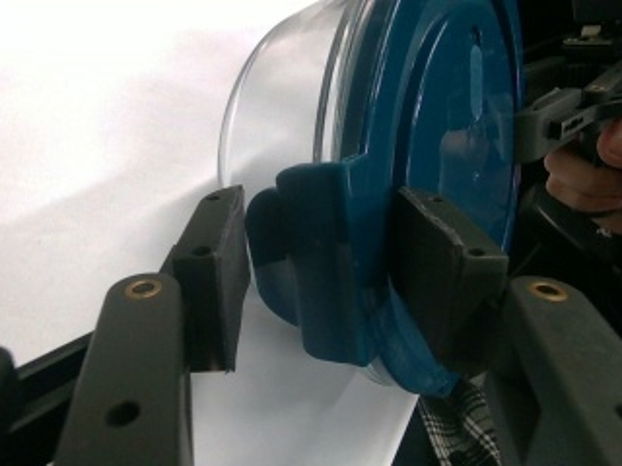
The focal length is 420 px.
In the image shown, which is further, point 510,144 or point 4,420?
point 510,144

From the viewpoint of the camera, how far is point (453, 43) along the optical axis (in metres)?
0.131

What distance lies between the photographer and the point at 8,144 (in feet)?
0.457

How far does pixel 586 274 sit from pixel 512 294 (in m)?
0.390

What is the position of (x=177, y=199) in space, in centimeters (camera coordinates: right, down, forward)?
(-5.5, -1.4, 17.3)

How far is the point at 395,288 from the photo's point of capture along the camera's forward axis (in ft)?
0.361

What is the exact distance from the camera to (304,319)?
0.360 feet

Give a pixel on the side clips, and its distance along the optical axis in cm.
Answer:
(323, 278), 10.3 cm

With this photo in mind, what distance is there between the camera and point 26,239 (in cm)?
12.9

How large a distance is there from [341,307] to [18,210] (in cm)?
10.8

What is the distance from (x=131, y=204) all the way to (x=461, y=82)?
0.127 metres

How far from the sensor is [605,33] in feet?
0.758

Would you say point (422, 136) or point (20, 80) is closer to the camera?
point (422, 136)

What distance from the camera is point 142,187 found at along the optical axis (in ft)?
0.542

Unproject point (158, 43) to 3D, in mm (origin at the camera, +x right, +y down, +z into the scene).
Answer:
(-78, -97, 212)

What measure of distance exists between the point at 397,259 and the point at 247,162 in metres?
0.066

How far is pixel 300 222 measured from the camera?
10.1 cm

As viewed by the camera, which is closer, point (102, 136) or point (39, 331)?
point (39, 331)
